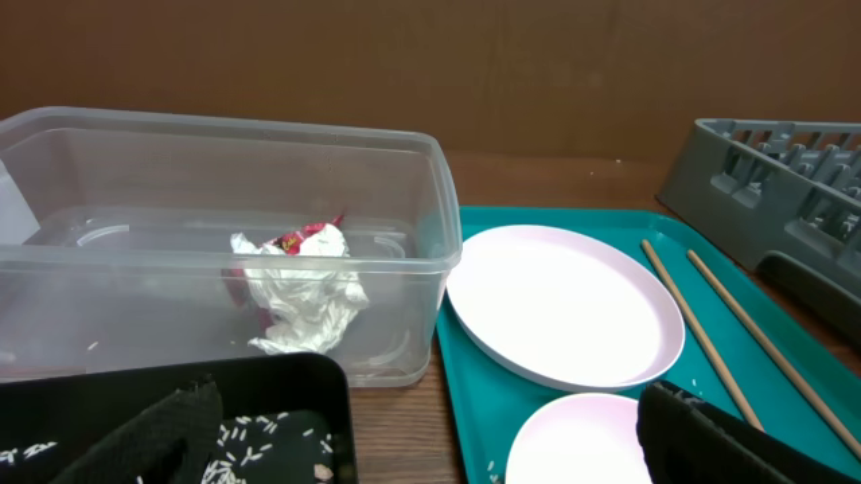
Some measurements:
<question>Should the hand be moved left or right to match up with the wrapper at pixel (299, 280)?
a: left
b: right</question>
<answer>a</answer>
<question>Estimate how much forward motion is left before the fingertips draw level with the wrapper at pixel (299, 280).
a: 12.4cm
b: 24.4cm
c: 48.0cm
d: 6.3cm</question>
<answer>a</answer>
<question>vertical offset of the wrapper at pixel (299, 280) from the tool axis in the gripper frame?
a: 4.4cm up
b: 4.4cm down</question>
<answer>b</answer>
